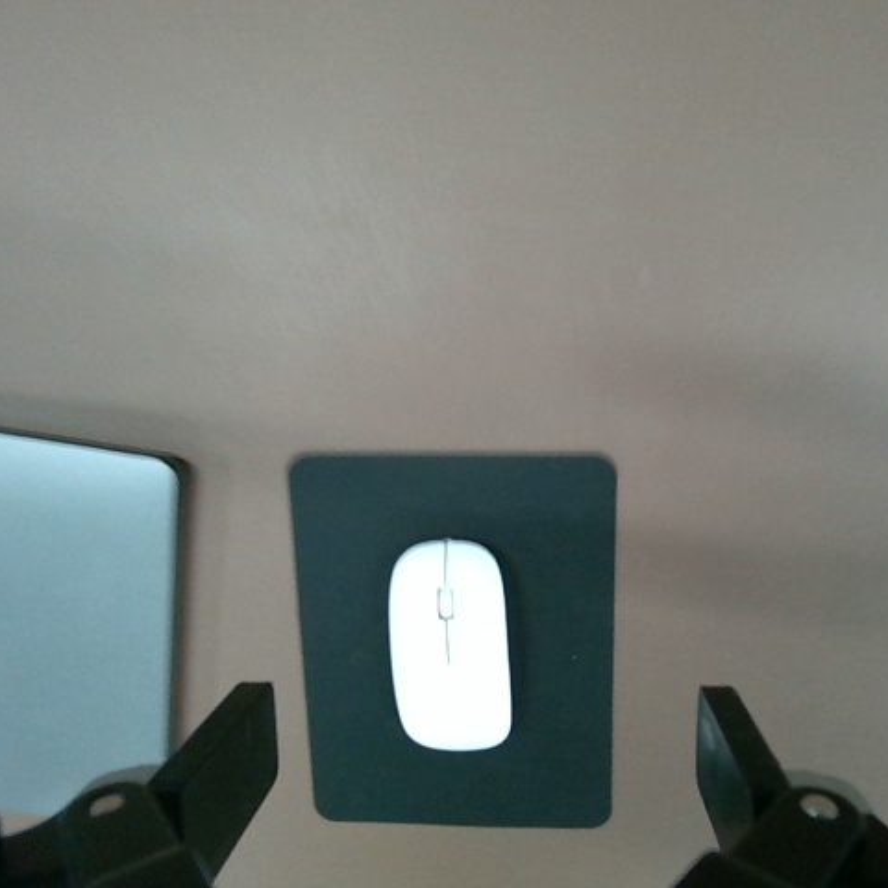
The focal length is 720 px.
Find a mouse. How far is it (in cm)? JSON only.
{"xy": [448, 629], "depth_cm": 34.9}
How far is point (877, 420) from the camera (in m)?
0.341
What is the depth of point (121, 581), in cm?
36.1
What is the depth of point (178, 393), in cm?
35.0
